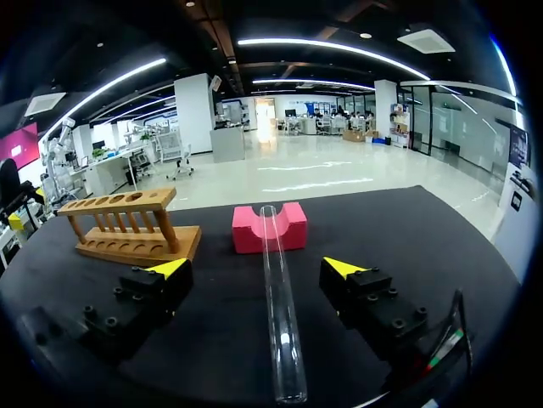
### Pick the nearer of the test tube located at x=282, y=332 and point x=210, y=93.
The test tube located at x=282, y=332 is closest.

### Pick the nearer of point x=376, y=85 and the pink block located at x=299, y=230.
The pink block located at x=299, y=230 is closest.

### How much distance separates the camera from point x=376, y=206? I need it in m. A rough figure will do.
I'd estimate 0.26 meters.

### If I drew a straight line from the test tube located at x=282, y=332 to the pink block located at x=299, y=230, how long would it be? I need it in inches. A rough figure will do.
I get 4 inches.

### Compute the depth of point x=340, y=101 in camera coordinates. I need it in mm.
That's 5301 millimeters.

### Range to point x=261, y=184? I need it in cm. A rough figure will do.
Approximately 252 centimeters.

